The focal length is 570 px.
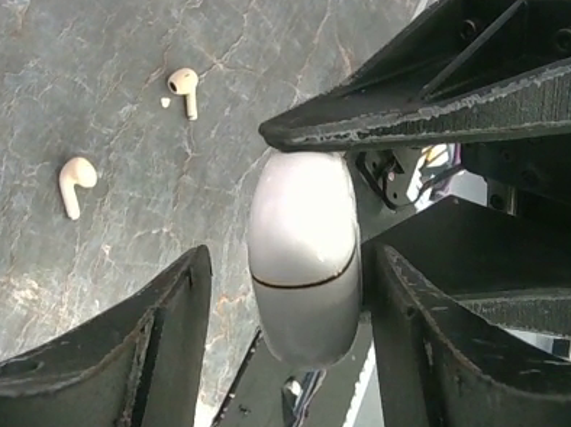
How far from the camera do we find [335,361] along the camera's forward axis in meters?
0.125

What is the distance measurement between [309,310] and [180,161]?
25.5 cm

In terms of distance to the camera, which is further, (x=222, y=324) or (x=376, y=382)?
(x=376, y=382)

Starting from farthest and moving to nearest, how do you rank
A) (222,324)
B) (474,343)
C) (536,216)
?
(222,324) → (536,216) → (474,343)

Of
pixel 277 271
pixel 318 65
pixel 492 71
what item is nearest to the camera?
pixel 277 271

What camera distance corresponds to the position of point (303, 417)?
0.411 meters

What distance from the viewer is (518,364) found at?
0.077 meters

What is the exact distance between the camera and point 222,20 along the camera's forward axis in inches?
15.36

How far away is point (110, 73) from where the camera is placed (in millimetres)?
321

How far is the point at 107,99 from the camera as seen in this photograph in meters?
0.319

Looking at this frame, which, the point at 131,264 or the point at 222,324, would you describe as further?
the point at 222,324

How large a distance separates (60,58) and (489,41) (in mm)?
236

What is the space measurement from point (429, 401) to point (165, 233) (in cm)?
27.5

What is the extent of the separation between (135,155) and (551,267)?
0.243 m

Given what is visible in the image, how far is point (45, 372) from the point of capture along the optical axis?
70 millimetres

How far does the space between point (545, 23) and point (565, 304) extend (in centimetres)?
7.4

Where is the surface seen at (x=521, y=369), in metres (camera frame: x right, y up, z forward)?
(0.030, -0.020, 0.073)

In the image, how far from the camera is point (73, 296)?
296 mm

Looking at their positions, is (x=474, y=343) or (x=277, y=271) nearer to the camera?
(x=474, y=343)

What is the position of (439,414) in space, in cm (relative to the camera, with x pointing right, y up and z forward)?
(2.1, -2.7, 7.8)

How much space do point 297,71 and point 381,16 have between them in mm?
158

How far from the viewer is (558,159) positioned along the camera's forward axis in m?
0.163

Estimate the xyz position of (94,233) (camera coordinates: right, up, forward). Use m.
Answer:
(-0.102, -0.011, 0.308)
